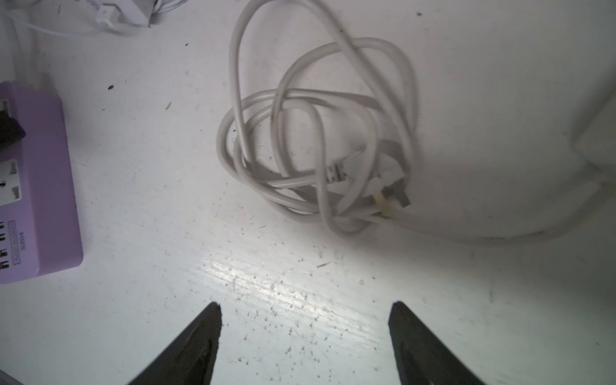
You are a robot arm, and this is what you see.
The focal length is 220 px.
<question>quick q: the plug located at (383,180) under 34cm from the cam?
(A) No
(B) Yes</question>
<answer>B</answer>
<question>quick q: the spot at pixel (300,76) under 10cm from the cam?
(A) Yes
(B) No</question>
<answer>B</answer>
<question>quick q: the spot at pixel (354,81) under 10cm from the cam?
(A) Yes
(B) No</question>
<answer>B</answer>
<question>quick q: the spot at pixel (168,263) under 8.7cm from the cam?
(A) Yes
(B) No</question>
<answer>B</answer>
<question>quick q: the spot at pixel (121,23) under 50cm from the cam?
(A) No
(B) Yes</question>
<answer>B</answer>
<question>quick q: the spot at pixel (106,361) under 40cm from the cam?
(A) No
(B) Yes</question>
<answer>B</answer>
